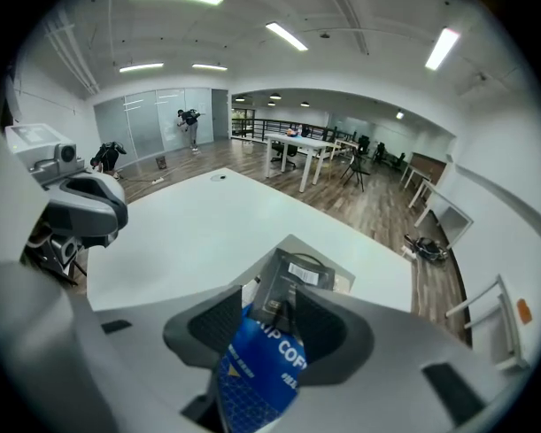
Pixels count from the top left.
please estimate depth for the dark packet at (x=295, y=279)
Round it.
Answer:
15 cm
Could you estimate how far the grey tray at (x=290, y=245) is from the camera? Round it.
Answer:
19 cm
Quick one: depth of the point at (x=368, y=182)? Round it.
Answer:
290 cm
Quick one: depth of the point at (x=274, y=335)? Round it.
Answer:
10 cm
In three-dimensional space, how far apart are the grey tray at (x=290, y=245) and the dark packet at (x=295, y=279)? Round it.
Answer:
5 cm
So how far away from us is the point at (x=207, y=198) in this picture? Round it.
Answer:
39 cm
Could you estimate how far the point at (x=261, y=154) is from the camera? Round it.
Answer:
368 cm
